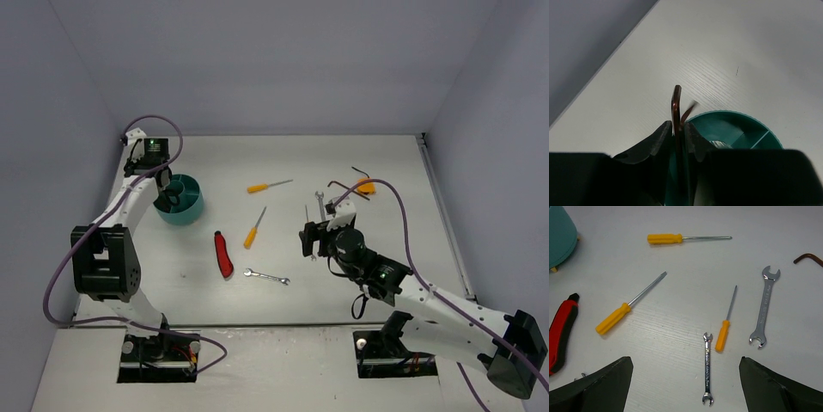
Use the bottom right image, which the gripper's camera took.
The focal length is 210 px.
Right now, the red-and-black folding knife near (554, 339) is 0.286 metres from the gripper tips.
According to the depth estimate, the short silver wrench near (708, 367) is 0.307 metres from the camera.
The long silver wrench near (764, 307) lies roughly 0.229 metres from the fingertips.
